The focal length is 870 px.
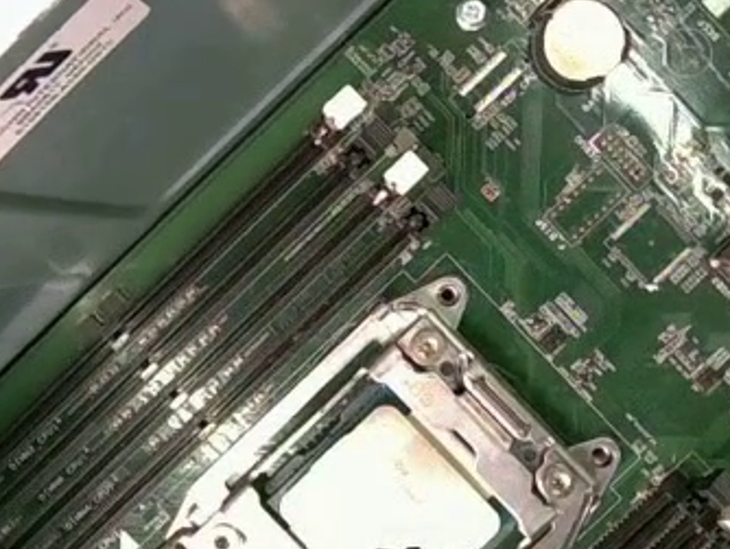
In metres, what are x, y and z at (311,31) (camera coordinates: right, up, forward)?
(-0.012, 0.054, 0.192)

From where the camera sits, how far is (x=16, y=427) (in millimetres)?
218

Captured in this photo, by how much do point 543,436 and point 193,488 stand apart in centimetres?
8.8

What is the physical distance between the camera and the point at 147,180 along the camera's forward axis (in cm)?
18.5

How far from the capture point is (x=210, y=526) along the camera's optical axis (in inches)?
8.44

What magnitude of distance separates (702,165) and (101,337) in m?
0.15

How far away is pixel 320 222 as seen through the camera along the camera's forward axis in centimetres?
21.2

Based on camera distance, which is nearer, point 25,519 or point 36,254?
point 36,254

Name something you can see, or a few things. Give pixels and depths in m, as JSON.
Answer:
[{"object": "cpu cover", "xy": [519, 449], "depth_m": 0.215}]

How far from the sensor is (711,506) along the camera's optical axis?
0.668 feet

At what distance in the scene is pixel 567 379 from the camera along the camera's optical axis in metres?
0.22

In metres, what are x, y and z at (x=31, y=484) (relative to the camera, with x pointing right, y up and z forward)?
(-0.083, -0.052, 0.218)

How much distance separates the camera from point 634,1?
0.695ft

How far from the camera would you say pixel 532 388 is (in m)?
0.22

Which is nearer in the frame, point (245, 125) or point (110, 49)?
point (110, 49)

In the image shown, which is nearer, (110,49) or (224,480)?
(110,49)

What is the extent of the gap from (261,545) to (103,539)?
41mm

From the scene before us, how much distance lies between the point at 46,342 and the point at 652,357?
0.15m
